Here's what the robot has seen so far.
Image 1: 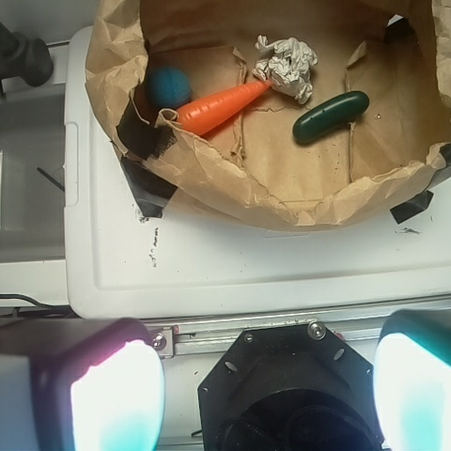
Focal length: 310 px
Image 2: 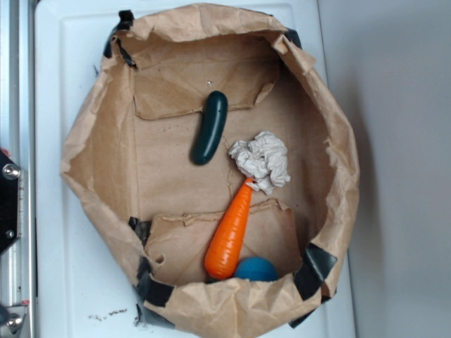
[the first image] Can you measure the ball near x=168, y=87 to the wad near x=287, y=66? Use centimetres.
Around 11 cm.

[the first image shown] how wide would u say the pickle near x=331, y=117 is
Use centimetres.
Around 3 cm.

